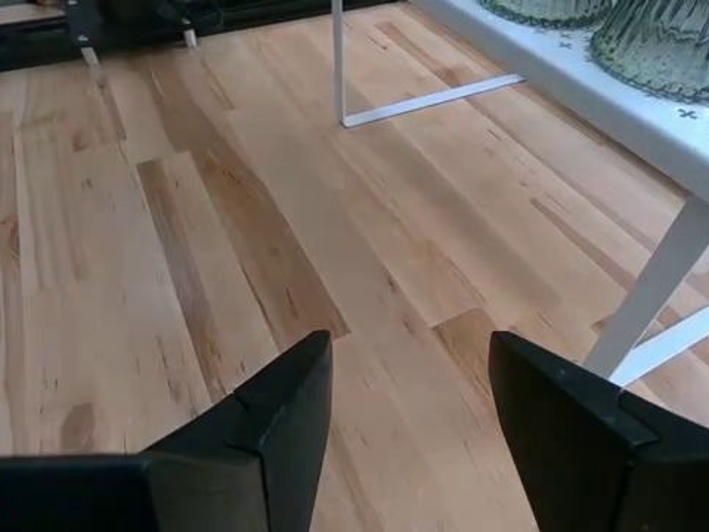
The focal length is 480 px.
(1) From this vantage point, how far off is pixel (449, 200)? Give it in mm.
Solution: About 377mm from the camera.
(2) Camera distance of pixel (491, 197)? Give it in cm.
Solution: It's roughly 37.8cm from the lens.
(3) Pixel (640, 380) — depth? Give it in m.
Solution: That's 0.270m.
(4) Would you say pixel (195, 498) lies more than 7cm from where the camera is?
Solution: no
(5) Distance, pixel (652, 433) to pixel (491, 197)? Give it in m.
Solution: The distance is about 0.336m.
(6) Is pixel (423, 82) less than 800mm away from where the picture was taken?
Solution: yes
